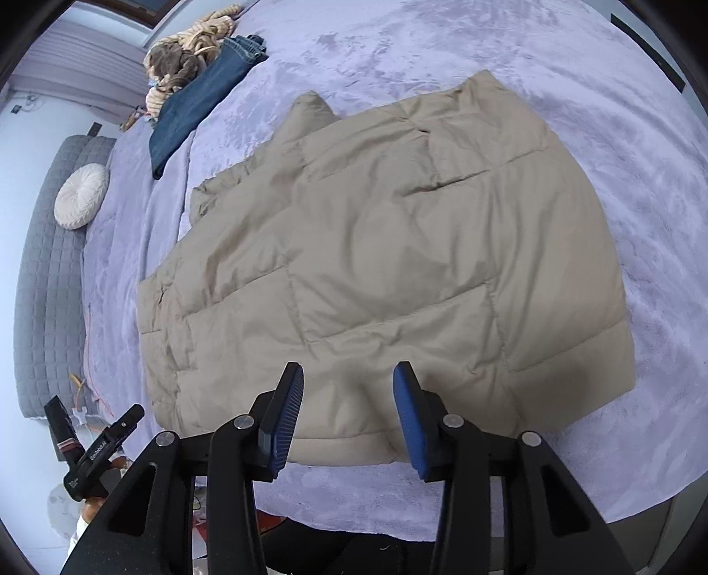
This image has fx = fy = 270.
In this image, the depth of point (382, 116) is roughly 172 mm.
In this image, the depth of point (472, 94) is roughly 146 mm.
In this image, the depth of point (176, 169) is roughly 480 mm.
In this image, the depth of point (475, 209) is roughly 134 mm.
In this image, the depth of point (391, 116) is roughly 170 mm.
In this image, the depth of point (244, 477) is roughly 55 mm.
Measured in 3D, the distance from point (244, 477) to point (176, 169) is 656 mm.
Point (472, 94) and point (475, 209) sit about 110 mm from each other.
